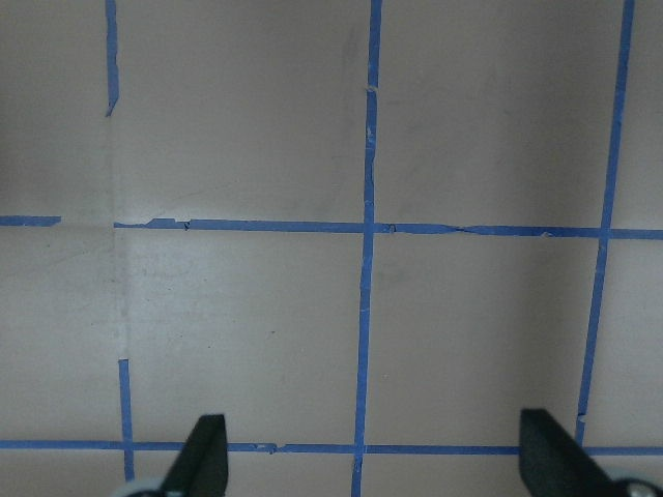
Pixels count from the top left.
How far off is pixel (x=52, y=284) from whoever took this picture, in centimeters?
around 48.0 cm
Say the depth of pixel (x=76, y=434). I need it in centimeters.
around 50.7 cm
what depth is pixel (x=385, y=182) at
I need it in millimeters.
around 469 mm
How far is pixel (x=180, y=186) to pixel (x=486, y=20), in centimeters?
around 32.8 cm
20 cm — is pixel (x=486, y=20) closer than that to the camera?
no
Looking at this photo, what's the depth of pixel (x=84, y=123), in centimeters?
around 45.5 cm
